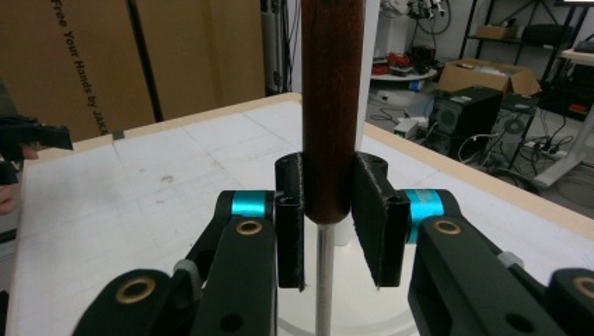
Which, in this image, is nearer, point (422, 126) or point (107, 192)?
point (107, 192)

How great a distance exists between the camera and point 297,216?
2.89 inches

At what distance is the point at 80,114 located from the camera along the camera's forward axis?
1.726m

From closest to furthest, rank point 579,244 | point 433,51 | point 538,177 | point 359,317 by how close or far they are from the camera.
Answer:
point 359,317, point 579,244, point 538,177, point 433,51

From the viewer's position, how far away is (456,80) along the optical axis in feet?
7.801

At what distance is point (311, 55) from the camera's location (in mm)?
84

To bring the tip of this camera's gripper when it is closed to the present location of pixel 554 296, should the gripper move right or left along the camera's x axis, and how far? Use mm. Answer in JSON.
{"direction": "right", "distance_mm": 35}

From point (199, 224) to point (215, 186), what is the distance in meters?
0.077

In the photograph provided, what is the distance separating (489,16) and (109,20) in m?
2.934

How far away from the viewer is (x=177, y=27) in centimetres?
179.8

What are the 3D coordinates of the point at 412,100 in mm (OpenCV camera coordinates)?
(978, -570, 2565)

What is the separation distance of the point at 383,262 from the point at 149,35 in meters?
2.029

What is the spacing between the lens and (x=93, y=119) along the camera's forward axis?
5.812 feet

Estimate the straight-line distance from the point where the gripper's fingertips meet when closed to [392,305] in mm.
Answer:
188

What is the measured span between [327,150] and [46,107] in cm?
207.2

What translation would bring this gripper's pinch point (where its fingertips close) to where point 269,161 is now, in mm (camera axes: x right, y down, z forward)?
(-51, -16, 368)

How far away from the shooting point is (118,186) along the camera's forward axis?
0.427 m

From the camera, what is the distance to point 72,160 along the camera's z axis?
496 millimetres

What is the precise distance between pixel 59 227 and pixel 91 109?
1707mm

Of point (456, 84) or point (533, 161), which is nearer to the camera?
point (533, 161)

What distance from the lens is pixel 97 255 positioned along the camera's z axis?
31.8 centimetres

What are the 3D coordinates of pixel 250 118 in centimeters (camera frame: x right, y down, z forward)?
(-9.7, -10.3, 63.7)

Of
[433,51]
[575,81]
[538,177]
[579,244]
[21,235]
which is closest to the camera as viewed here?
[579,244]

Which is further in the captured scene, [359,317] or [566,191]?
[566,191]

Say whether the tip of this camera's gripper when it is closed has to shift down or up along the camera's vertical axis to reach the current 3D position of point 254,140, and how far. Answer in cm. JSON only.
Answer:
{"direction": "up", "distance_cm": 5.5}

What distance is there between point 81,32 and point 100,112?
43.2 centimetres

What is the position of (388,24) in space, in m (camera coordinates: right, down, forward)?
(0.833, -1.296, 2.744)
